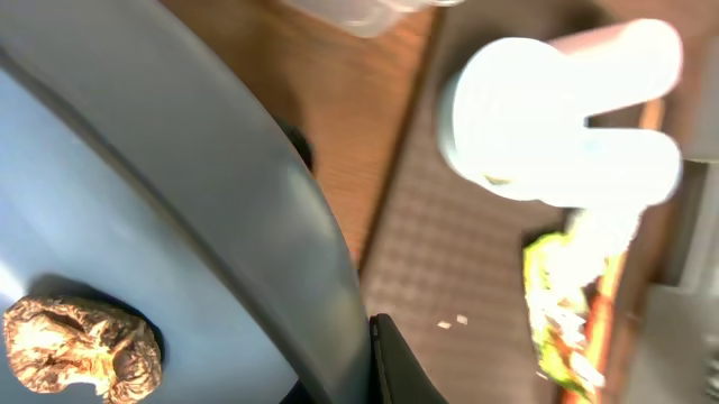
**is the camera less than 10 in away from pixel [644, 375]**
No

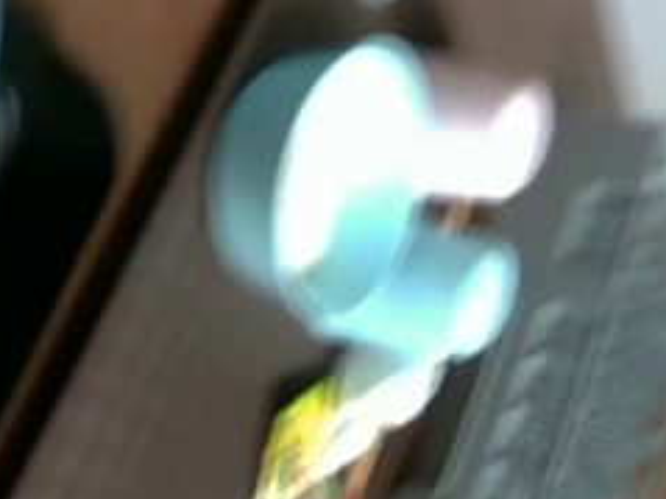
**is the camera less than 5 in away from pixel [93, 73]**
No

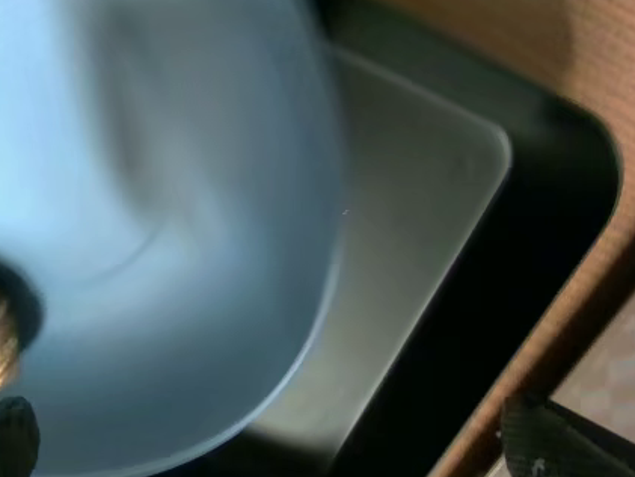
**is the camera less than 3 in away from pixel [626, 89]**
No

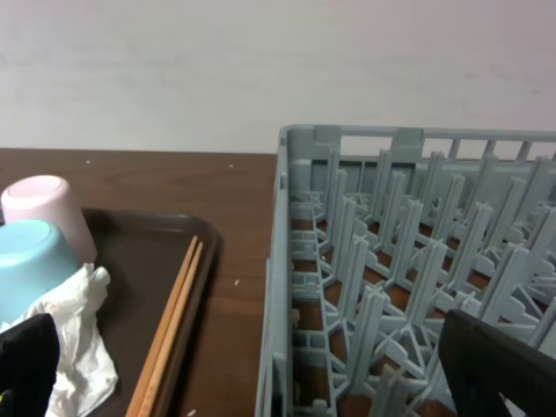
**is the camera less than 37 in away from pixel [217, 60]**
Yes

